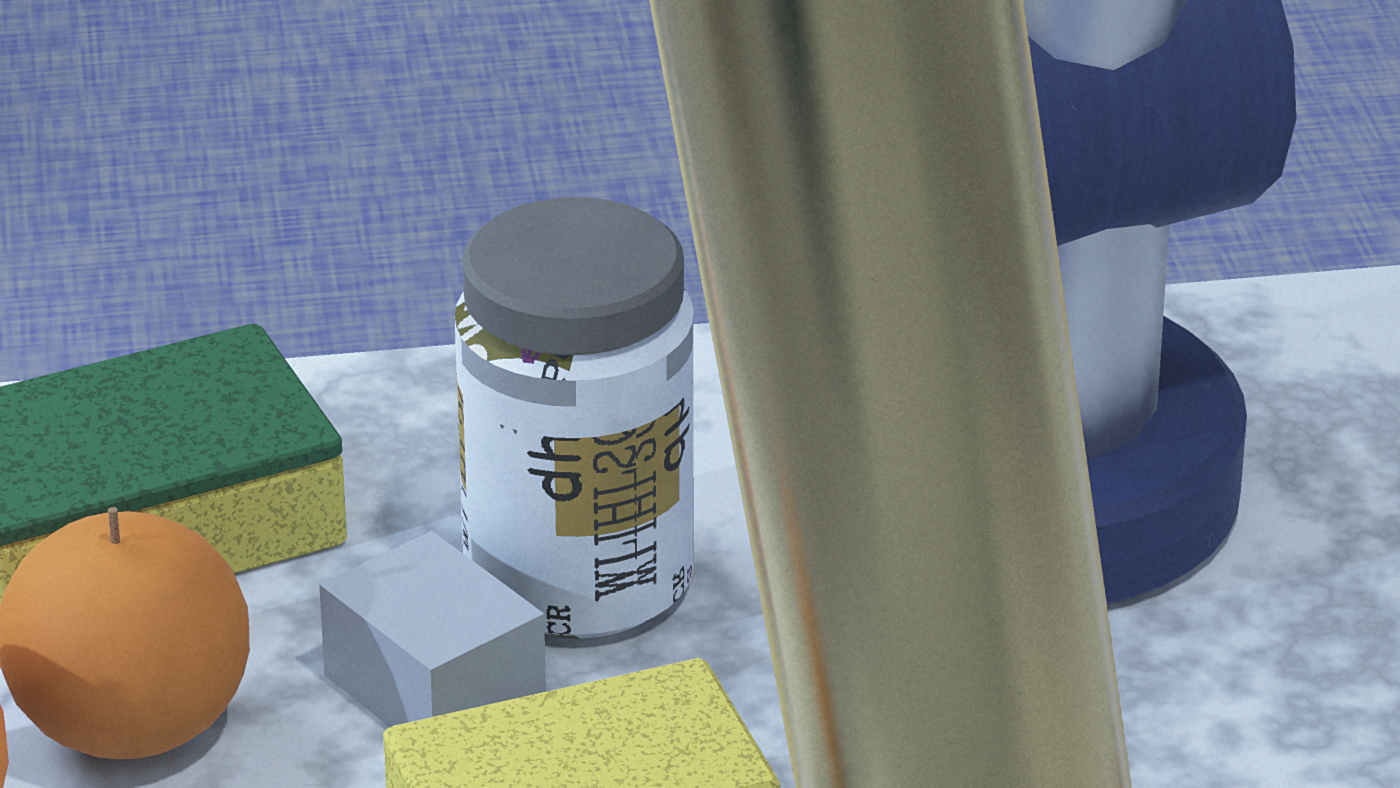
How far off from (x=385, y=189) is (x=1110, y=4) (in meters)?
1.576

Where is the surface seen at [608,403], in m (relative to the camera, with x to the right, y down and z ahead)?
(-0.024, 0.003, 1.227)

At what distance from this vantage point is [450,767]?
116.7 cm

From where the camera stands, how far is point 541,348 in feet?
4.001

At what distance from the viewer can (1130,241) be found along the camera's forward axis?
1.254 meters

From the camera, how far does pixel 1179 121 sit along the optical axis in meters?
1.223

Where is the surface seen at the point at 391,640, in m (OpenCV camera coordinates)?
(-0.082, 0.066, 1.225)

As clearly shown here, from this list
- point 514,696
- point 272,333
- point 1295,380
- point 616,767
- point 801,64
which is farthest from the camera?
point 272,333

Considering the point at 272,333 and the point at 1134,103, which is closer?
the point at 1134,103

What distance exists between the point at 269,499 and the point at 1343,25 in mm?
1723

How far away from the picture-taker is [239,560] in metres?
1.298

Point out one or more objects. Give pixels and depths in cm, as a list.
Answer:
- jar (578,412): 122.7 cm

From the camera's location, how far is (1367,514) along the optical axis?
132.6 cm

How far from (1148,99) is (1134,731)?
0.171 m

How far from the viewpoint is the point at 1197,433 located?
1.298 m

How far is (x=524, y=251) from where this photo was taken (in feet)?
4.056

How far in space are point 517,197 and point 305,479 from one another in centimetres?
145.1

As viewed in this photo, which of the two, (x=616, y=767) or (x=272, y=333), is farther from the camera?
(x=272, y=333)
